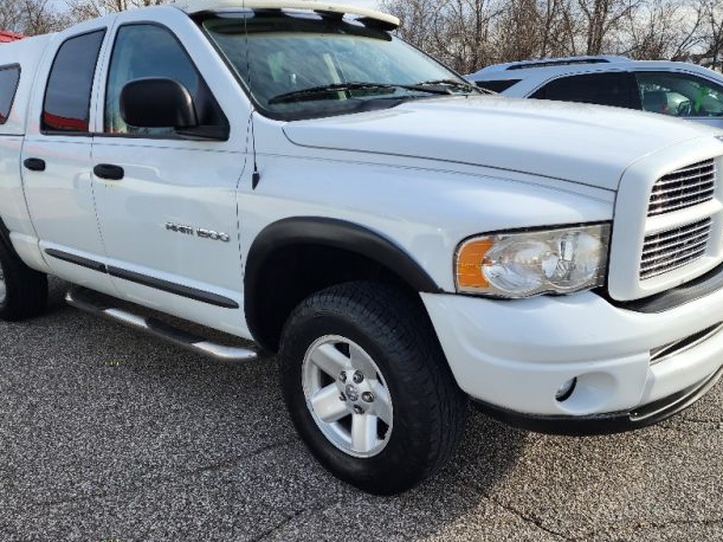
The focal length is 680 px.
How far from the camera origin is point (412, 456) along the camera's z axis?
2448mm

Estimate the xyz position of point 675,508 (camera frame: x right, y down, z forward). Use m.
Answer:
(1.20, 0.91, 2.58)

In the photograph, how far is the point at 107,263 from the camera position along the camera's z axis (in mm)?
3753

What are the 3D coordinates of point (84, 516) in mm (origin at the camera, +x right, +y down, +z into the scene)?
(-1098, 974, 2607)

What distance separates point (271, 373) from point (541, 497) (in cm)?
186

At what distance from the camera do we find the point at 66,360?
428 centimetres

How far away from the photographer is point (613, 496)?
105 inches

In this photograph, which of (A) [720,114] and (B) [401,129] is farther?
(A) [720,114]

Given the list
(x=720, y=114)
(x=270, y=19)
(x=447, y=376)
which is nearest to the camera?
(x=447, y=376)

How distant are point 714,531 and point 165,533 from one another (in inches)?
79.6

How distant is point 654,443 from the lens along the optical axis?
3.03 metres

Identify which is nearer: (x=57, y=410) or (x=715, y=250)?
(x=715, y=250)

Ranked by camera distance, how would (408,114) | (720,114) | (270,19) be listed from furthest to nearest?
(720,114) → (270,19) → (408,114)

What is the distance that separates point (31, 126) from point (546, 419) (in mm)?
3594

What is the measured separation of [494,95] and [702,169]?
1.44 m

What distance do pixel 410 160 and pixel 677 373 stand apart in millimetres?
1166

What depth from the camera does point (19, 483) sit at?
285 centimetres

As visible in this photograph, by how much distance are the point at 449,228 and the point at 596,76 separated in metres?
5.39

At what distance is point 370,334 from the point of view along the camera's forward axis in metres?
2.43

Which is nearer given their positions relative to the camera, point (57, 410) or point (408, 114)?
point (408, 114)

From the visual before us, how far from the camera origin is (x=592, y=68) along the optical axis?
6.92 metres

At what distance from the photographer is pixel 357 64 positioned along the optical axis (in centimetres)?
341

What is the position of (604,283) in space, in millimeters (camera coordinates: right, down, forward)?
(788, 42, 2222)
